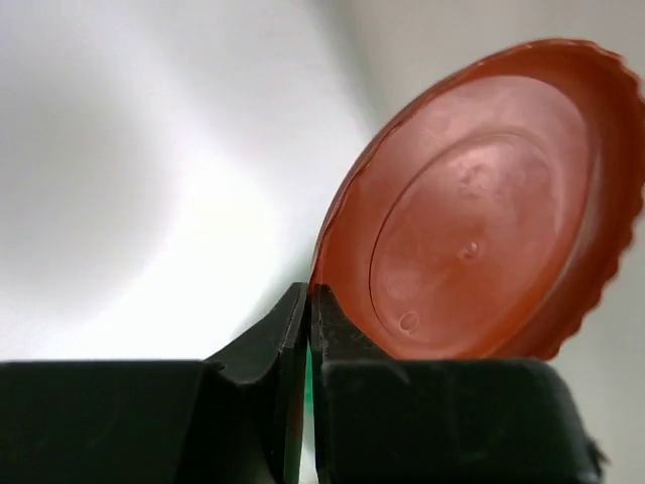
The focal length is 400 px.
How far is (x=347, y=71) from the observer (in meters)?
0.46

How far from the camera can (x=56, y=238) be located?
0.28 m

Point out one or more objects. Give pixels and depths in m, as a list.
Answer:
- red plate (484, 212): 0.171 m

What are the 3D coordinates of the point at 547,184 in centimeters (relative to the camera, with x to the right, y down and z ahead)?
(10.0, -2.9, 17.6)

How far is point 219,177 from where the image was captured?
36.6cm

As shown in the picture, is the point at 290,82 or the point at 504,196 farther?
the point at 290,82

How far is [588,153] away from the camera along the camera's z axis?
0.571 ft

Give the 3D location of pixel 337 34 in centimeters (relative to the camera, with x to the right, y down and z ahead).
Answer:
(1.4, -24.5, 45.2)

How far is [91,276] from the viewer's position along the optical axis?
0.989ft

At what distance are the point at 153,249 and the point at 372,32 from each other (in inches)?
14.57

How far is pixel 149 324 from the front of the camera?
33.3cm

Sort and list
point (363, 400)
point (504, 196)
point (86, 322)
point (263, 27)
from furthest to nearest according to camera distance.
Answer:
point (263, 27)
point (86, 322)
point (504, 196)
point (363, 400)

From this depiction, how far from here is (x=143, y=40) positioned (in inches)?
12.45

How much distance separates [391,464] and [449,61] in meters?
0.49

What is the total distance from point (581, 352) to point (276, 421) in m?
0.64

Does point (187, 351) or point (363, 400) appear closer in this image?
point (363, 400)

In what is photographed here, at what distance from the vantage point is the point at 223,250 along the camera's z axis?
1.226ft

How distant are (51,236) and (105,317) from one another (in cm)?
7.2
